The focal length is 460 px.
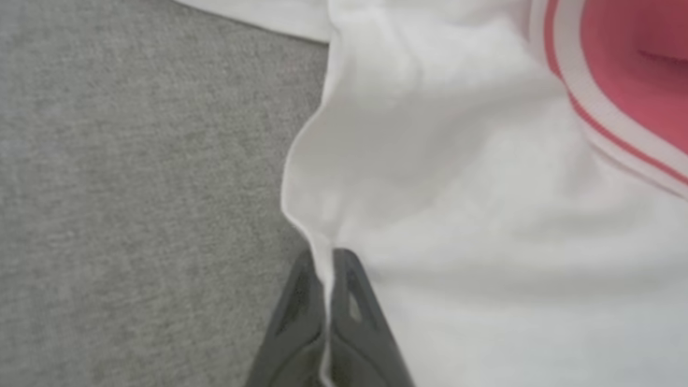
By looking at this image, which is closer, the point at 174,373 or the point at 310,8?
the point at 174,373

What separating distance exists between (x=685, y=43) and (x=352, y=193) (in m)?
0.098

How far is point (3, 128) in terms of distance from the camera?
0.093 metres

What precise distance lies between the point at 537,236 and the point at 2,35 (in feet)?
0.429

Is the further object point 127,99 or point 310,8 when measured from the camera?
point 310,8

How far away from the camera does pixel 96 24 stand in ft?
0.365

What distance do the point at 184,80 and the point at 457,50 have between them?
0.064 m

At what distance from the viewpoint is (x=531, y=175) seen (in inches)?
4.11

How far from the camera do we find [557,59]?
0.399 ft

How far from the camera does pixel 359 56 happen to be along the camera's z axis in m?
0.103

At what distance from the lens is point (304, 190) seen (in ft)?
0.327

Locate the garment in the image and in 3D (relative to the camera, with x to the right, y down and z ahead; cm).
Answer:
(475, 240), at (2.8, 1.0, 10.0)

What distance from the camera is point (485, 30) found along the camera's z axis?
114 millimetres

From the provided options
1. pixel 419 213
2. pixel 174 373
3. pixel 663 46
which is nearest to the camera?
pixel 174 373

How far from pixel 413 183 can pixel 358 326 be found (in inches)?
1.49

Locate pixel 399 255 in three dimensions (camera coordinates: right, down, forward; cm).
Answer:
(1.2, 1.3, 9.8)

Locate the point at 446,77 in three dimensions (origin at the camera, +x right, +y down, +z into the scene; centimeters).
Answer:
(2.2, -2.5, 10.2)

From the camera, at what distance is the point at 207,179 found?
0.100m
